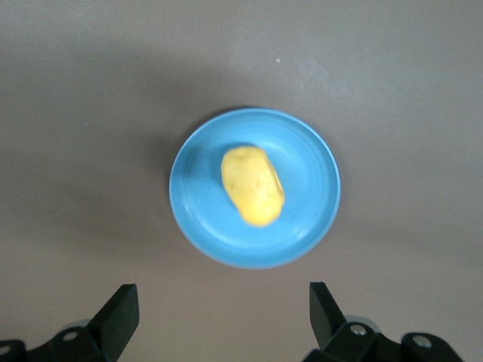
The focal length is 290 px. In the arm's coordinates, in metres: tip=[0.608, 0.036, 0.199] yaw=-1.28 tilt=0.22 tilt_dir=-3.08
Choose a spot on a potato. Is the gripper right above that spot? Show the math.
Potato: pixel (253, 185)
Spot straight below the gripper: (238, 194)
Gap right in the picture: about 0.016 m
Gap up in the picture: about 0.009 m
Picture right, in the arm's axes = (cos(yaw), sin(yaw)) = (cos(-1.28), sin(-1.28)) = (0.287, -0.958)
Picture up, in the arm's axes = (-sin(yaw), cos(yaw)) = (0.958, 0.287)
Move = gap right * picture right + gap up * picture up = 0.016 * (0.287, -0.958) + 0.009 * (0.958, 0.287) = (0.013, -0.013) m
New position = tip + move = (0.608, 0.036) + (0.013, -0.013) = (0.621, 0.023) m
Distance to move = sqrt(0.013^2 + (-0.013)^2) = 0.018 m
Lined up (within 0.02 m)? 0.018 < 0.02, so yes
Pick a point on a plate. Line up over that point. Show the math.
Plate: pixel (309, 174)
Spot straight below the gripper: (238, 194)
Gap right in the picture: about 0.080 m
Gap up in the picture: about 0.007 m
Picture right, in the arm's axes = (cos(yaw), sin(yaw)) = (cos(-1.28), sin(-1.28)) = (0.287, -0.958)
Picture up, in the arm's axes = (-sin(yaw), cos(yaw)) = (0.958, 0.287)
Move = gap right * picture right + gap up * picture up = 0.080 * (0.287, -0.958) + 0.007 * (0.958, 0.287) = (0.030, -0.075) m
New position = tip + move = (0.608, 0.036) + (0.030, -0.075) = (0.638, -0.039) m
Distance to move = sqrt(0.030^2 + (-0.075)^2) = 0.081 m
Lined up already (within 0.02 m)? 0.081 >= 0.02, so no
